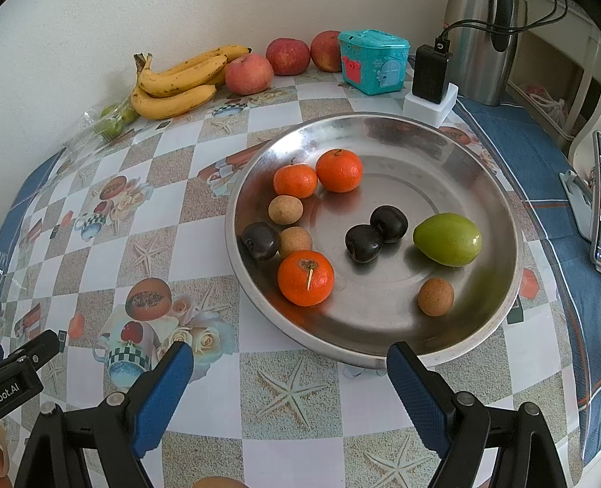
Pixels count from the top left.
**How far from the camera would you say pixel 128,398 is?**
About 0.06 m.

**How far from the camera would you say pixel 174,198 is?**
About 0.26 m.

**How far from the camera would you say pixel 417,471 is?**
About 0.11 m.

**How far from the camera would you say pixel 195,166 is?**
About 0.28 m.

**How far from the camera would you say pixel 277,428 is?**
About 0.14 m.

**How far from the camera would you say pixel 64,287 is?**
About 0.22 m.

